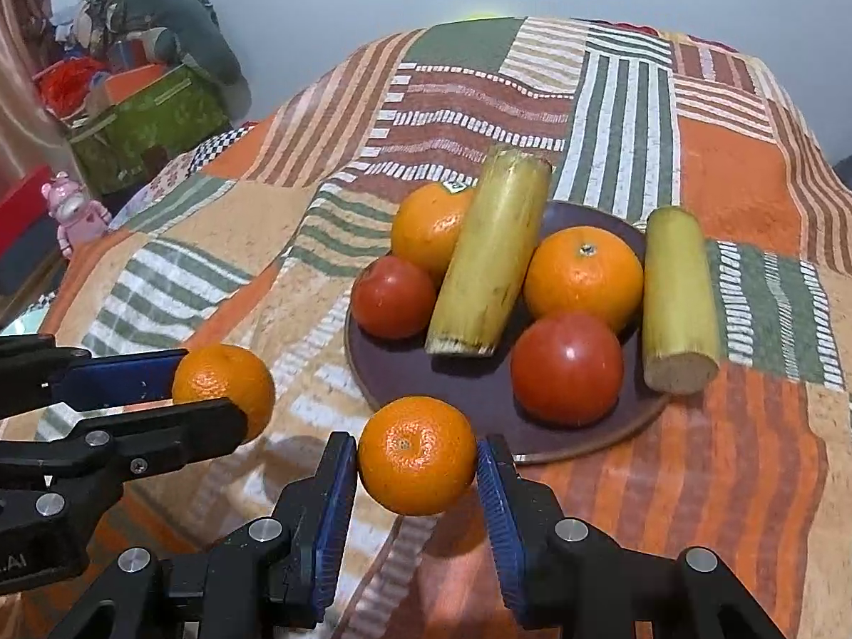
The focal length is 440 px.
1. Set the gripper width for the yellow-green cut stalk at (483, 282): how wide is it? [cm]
3.6 cm
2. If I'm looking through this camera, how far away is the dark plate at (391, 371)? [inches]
9.0 in
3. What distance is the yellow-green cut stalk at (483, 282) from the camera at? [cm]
20.3 cm
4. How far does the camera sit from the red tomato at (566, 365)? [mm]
166 mm
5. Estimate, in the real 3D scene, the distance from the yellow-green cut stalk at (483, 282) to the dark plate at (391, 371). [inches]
2.6 in
